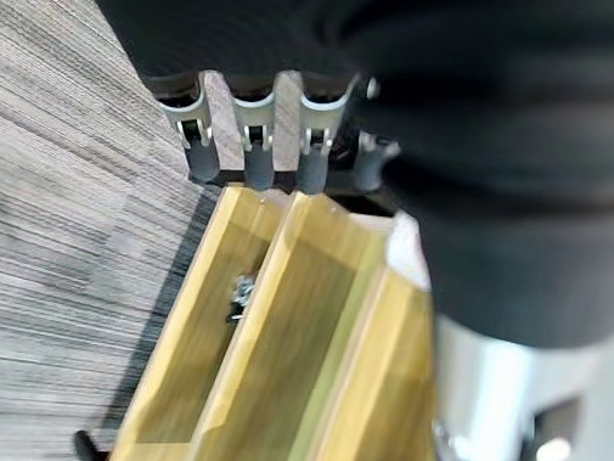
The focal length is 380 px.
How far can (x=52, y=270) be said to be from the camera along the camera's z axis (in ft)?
2.066

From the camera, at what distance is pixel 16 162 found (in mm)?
573

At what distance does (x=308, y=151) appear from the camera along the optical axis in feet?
0.541

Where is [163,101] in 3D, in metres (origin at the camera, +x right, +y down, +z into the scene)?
(-0.047, -0.042, 0.127)

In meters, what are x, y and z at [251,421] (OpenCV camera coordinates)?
(-0.086, 0.294, 0.584)

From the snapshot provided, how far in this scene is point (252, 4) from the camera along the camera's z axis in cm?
6.3

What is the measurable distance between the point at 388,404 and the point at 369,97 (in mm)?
555

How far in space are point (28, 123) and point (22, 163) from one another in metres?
0.060

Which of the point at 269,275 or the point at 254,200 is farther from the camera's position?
the point at 254,200

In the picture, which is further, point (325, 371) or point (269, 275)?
point (269, 275)

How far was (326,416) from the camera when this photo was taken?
1.435 ft

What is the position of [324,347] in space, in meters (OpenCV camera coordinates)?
(0.030, 0.211, 0.680)

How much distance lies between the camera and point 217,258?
28.34 inches

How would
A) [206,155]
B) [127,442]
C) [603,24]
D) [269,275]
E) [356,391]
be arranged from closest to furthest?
[603,24]
[206,155]
[356,391]
[269,275]
[127,442]

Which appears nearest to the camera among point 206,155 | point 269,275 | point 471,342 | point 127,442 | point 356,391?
point 471,342

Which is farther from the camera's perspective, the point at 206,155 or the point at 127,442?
the point at 127,442

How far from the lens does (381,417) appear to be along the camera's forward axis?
1.741ft

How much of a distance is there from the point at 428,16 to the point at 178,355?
737 millimetres

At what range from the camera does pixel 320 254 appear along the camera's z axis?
25.08 inches

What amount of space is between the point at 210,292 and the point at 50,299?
254 mm

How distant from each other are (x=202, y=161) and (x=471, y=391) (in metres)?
0.142

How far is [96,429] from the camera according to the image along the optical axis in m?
0.722

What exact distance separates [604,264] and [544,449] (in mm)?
39
